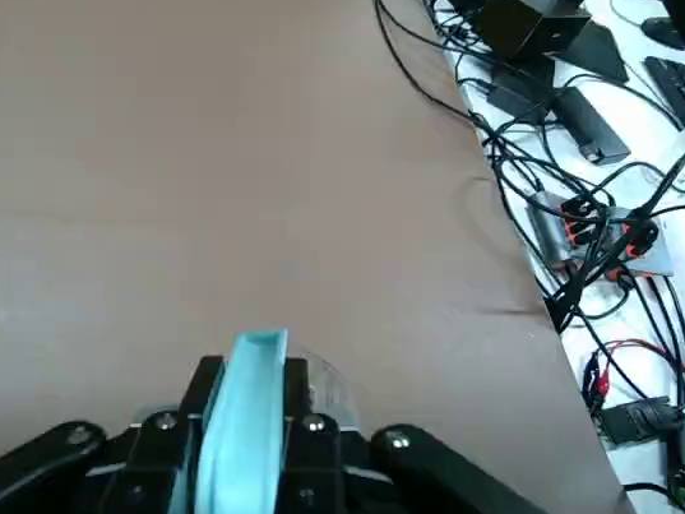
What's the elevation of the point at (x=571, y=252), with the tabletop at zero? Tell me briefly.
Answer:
Measured up from the tabletop, the point at (x=571, y=252) is at 2.2 cm.
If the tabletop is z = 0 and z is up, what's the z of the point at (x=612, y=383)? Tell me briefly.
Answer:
Relative to the tabletop, the height of the point at (x=612, y=383) is 0.0 cm.
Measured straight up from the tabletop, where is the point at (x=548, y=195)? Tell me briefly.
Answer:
The point at (x=548, y=195) is 2.5 cm above the tabletop.
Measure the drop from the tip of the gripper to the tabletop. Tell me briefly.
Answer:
To bring its tips level with the tabletop, the hand must descend 24.1 cm.
